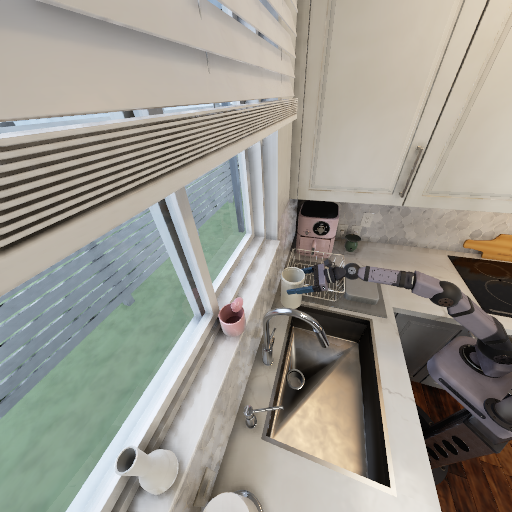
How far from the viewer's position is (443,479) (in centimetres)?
116.8

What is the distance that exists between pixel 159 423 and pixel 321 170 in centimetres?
115.7

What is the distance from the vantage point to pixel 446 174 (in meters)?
0.888

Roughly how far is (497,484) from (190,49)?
7.774 feet

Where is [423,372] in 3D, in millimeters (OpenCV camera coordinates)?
(1184, 823, 1404)

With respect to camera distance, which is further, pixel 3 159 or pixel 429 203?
pixel 429 203

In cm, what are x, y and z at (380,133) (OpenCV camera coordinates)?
(54.8, -53.9, 87.4)

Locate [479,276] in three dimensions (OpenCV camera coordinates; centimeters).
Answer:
(138.7, 12.7, 123.3)

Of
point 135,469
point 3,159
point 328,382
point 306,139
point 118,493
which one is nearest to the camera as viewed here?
point 3,159

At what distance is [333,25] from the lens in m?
0.731

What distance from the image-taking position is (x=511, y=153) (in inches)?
30.96

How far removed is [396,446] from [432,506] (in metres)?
0.131

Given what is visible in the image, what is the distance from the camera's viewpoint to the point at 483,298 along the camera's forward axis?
1.106 metres

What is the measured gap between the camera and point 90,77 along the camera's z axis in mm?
128

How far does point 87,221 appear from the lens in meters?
0.121

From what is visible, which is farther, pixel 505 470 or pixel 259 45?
pixel 505 470

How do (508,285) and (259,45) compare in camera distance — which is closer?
(259,45)

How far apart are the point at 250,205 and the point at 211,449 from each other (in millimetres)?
857

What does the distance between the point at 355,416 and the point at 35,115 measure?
4.247 ft

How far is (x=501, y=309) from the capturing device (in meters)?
1.047

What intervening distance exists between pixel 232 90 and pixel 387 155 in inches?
36.07

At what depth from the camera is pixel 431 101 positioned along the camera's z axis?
769mm

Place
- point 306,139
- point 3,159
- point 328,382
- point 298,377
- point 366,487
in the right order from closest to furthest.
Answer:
point 3,159, point 366,487, point 306,139, point 328,382, point 298,377
